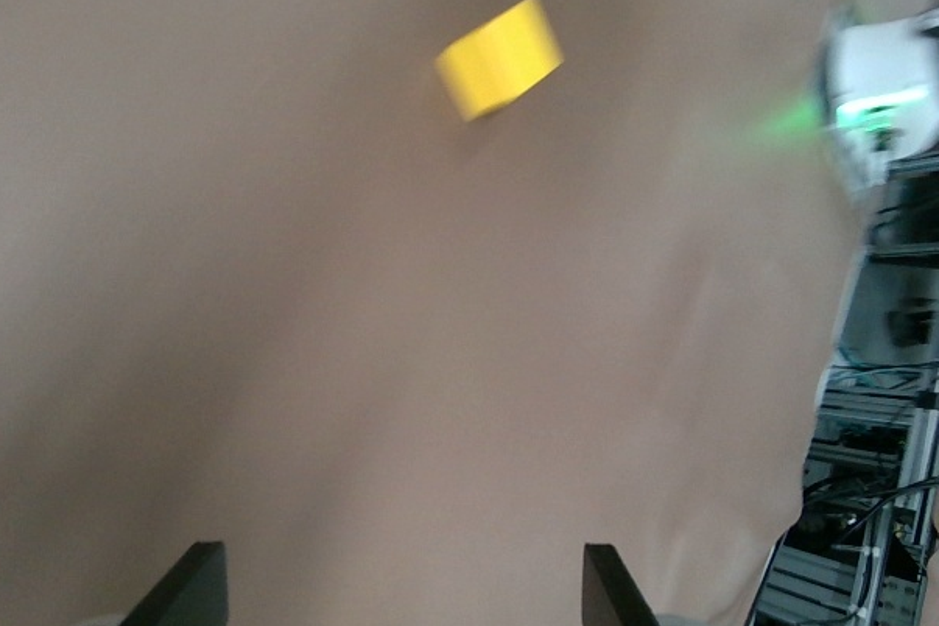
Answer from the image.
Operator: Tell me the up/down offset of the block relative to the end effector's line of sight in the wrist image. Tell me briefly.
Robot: 8.7 inches up in the wrist view.
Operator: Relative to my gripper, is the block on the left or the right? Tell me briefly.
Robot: Pretty sure it's right.
